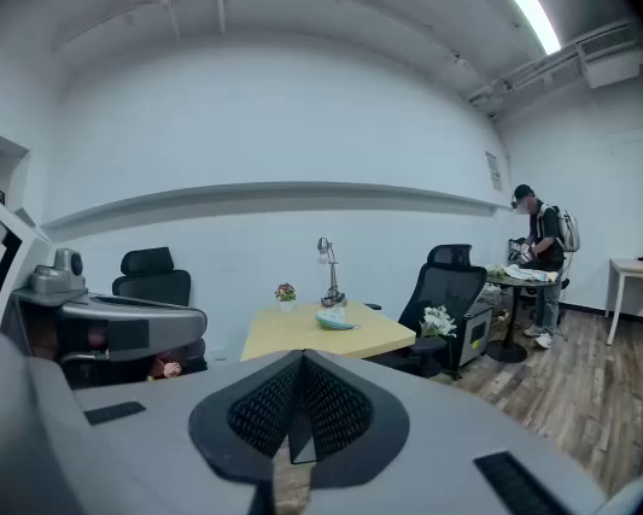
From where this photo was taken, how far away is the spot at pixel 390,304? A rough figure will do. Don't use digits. One hundred fifty-one centimetres
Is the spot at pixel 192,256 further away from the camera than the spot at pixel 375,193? No
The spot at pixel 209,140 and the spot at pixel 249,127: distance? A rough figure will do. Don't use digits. Twenty-six centimetres
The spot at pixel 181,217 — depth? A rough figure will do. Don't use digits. Ninety-nine centimetres
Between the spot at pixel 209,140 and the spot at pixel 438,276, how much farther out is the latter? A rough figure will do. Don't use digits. Twenty-six centimetres
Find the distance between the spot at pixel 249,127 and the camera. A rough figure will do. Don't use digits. Ninety-six centimetres
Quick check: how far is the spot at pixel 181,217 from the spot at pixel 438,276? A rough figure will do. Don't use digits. One hundred seventy-seven centimetres
